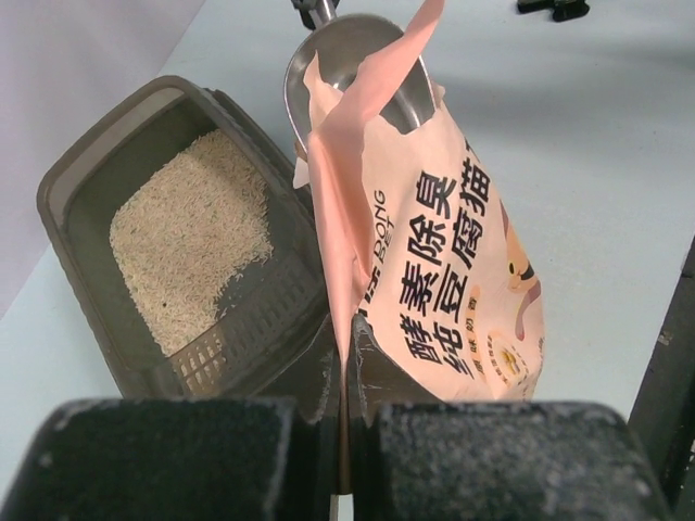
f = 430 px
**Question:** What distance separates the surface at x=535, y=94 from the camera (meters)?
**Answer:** 0.441 meters

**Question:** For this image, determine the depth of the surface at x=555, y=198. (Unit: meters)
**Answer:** 0.402 meters

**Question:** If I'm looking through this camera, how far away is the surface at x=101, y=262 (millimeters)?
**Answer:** 501 millimeters

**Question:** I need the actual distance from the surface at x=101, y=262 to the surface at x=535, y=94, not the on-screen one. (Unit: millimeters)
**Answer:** 524 millimeters

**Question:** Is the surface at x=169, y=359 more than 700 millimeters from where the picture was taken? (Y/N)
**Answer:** N

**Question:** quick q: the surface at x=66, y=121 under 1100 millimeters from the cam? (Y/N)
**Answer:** Y

